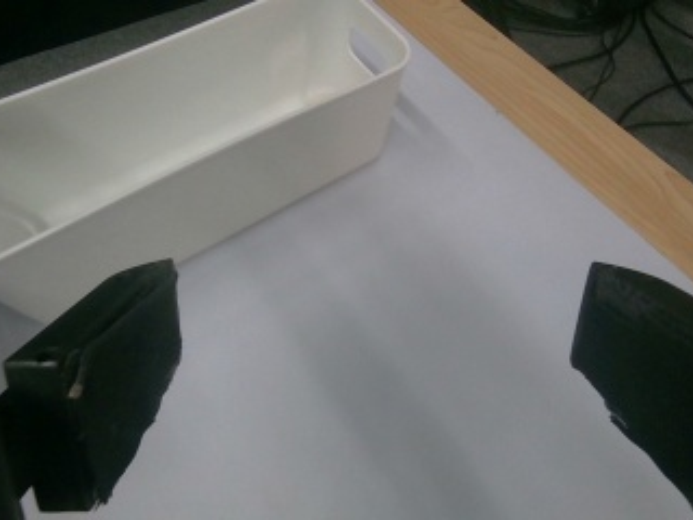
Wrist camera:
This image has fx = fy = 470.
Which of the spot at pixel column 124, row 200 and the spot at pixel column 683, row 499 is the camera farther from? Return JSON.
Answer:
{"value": "spot at pixel column 683, row 499"}
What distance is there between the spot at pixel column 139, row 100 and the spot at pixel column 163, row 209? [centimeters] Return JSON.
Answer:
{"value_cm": 9.3}
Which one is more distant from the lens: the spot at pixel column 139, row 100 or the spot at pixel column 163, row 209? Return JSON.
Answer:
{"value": "spot at pixel column 139, row 100"}
